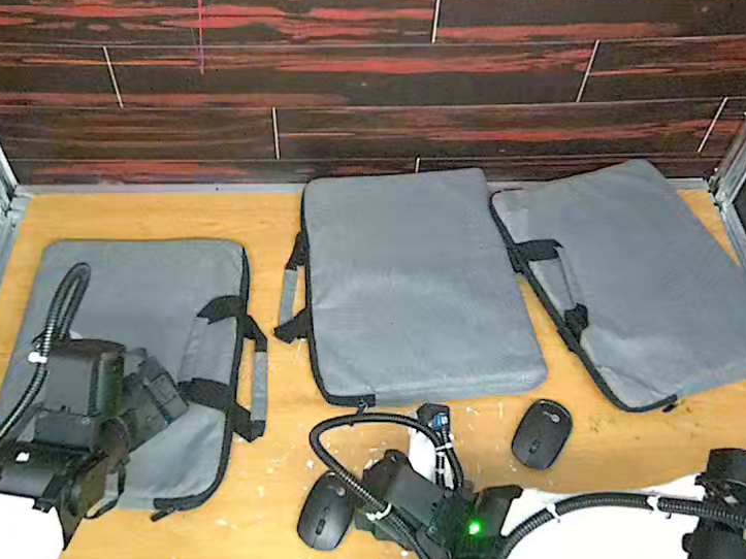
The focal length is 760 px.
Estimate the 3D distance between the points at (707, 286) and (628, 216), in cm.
15.4
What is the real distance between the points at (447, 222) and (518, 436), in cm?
34.8
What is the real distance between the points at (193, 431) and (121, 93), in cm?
50.5
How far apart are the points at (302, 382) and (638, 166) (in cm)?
64.0
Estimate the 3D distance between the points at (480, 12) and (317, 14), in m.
0.21
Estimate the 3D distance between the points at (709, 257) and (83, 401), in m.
0.91
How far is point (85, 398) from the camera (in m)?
0.62
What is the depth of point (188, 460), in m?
0.90
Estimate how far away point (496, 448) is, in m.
0.95
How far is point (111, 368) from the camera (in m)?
0.65
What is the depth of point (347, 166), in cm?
123.5
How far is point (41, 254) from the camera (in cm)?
109.8
